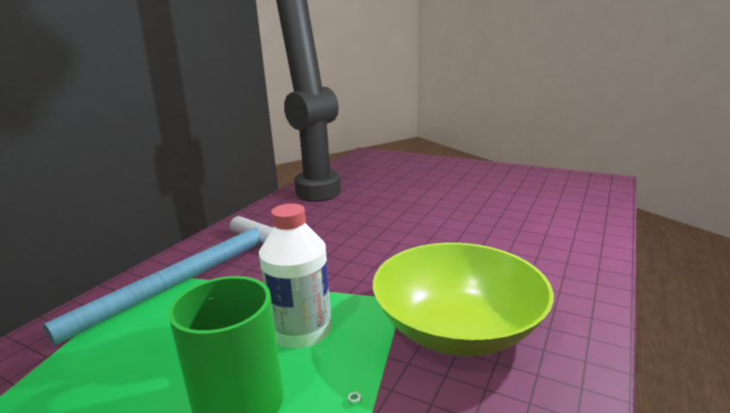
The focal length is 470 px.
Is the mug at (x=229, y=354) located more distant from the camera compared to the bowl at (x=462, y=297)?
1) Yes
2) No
2)
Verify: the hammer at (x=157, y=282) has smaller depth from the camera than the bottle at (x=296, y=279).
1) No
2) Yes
1)
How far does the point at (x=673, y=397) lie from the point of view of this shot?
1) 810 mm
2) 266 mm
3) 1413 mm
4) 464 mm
3)
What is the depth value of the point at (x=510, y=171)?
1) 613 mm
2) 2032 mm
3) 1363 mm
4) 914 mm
4)
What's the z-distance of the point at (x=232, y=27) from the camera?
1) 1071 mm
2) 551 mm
1)
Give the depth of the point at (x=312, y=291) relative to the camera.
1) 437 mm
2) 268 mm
1)
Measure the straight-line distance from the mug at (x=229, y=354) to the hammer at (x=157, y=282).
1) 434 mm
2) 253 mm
2)
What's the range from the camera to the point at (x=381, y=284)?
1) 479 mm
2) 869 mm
1)
